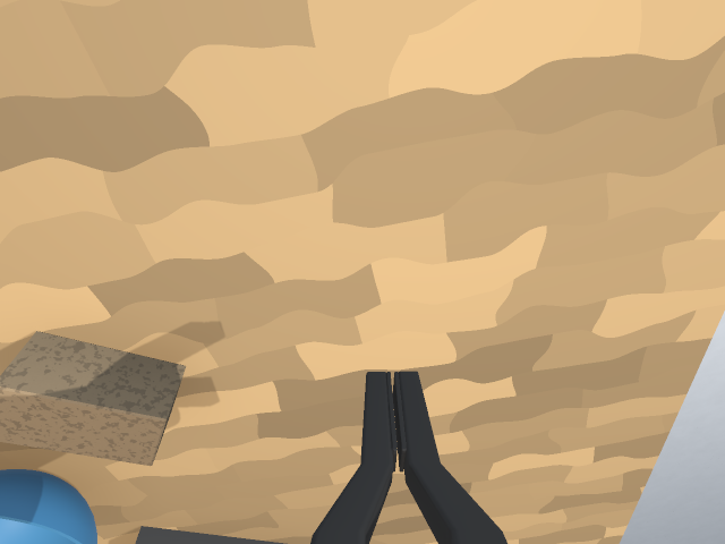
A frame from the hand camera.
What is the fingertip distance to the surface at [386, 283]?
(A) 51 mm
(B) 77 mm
B
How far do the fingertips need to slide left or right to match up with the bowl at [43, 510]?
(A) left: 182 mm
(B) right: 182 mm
A
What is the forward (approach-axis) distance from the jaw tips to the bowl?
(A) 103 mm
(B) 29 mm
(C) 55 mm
B
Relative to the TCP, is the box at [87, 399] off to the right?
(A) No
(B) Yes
A
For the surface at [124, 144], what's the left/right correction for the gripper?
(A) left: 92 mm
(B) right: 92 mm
A
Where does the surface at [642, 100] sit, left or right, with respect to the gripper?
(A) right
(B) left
A
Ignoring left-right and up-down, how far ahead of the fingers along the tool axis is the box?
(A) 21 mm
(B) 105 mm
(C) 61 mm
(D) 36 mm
D
